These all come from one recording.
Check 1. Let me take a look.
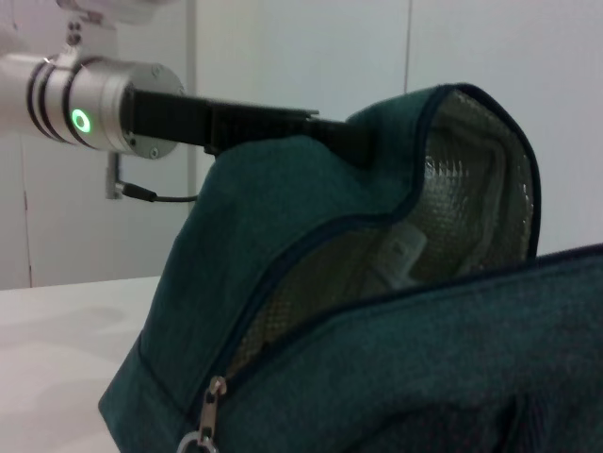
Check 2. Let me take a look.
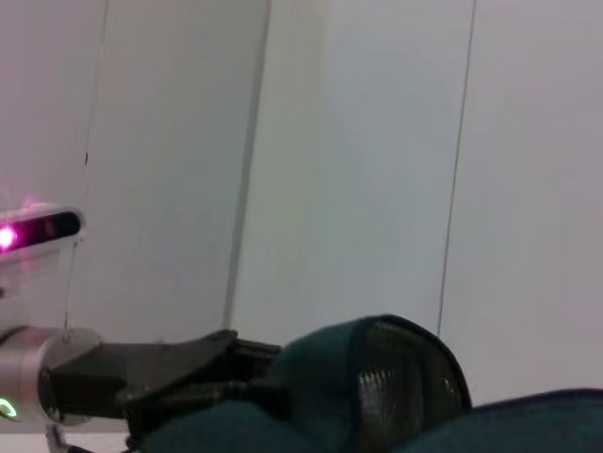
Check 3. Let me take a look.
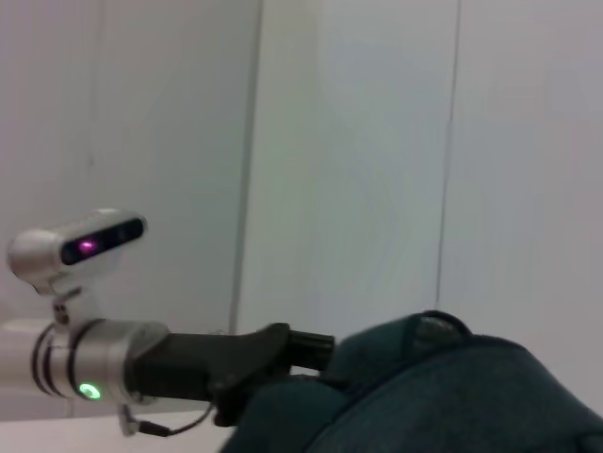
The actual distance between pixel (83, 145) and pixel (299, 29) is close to 44.4 cm.
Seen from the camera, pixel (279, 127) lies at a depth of 104.4 cm.
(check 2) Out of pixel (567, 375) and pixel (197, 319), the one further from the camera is pixel (197, 319).
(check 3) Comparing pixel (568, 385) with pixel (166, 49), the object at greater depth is pixel (166, 49).
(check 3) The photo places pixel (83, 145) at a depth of 104.9 cm.
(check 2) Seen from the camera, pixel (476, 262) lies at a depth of 56.0 cm.
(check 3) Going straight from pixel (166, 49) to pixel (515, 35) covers 73.6 cm.
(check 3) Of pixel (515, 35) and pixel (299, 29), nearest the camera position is pixel (515, 35).
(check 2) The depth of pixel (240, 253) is 111.5 cm.
